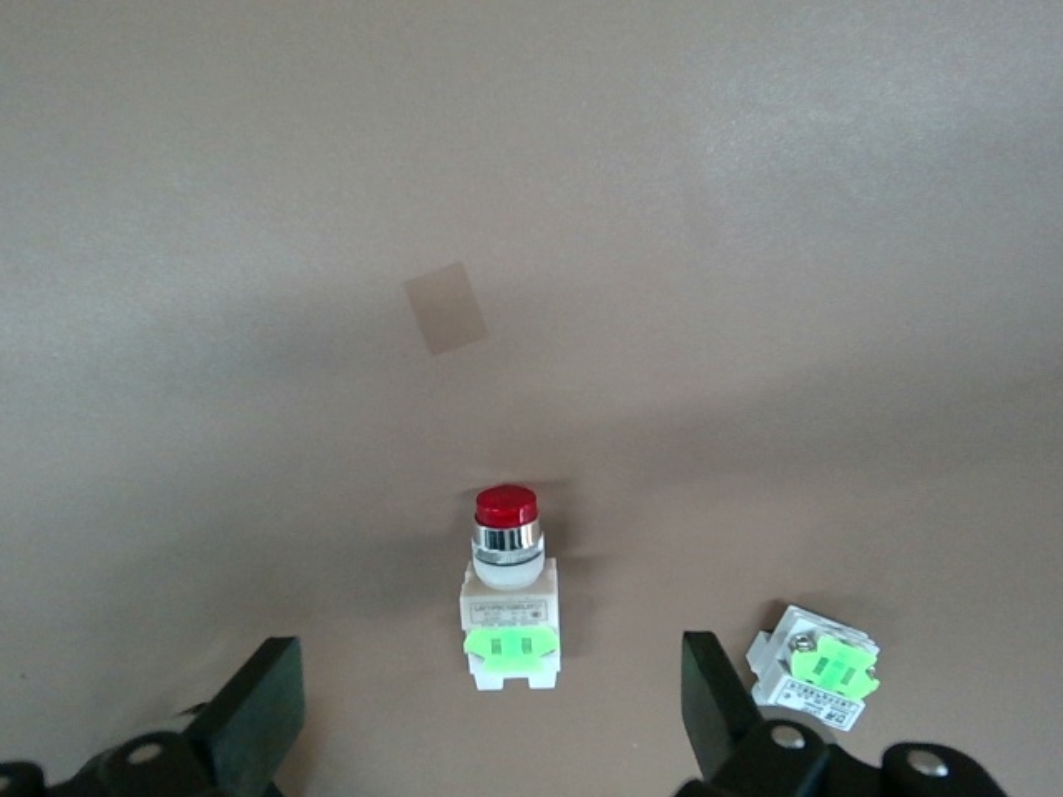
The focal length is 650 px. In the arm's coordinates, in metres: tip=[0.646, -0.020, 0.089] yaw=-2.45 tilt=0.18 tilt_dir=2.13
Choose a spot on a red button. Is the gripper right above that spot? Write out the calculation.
Red button: pixel (507, 590)
Going straight down, the gripper lands at: (512, 524)
Error right in the picture: about -0.002 m
Error up in the picture: about -0.028 m
Picture right, in the arm's axes = (cos(yaw), sin(yaw)) = (cos(-2.45), sin(-2.45)) = (-0.770, -0.638)
Picture up, in the arm's axes = (-sin(yaw), cos(yaw)) = (0.638, -0.770)
Move = error right * picture right + error up * picture up = -0.002 * (-0.770, -0.638) + (-0.028) * (0.638, -0.770) = (-0.016, 0.023) m
Goal = tip + move = (0.646, -0.020) + (-0.016, 0.023) = (0.630, 0.003) m
Distance to move = sqrt((-0.016)^2 + 0.023^2) = 0.028 m
Lined up (within 0.02 m)? 0.028 >= 0.02, so no
